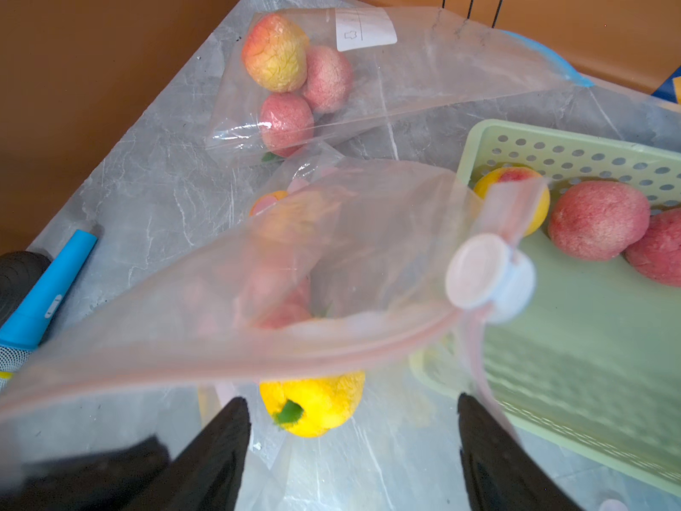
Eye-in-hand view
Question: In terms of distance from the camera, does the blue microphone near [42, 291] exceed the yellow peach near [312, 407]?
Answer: yep

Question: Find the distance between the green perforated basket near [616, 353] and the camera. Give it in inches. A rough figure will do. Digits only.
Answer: 9

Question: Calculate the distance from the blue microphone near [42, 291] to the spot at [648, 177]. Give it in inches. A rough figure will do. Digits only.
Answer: 24

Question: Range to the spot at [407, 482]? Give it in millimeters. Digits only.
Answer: 247

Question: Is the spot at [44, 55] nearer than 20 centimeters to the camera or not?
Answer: nope

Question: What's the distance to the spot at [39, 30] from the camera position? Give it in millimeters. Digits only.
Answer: 343

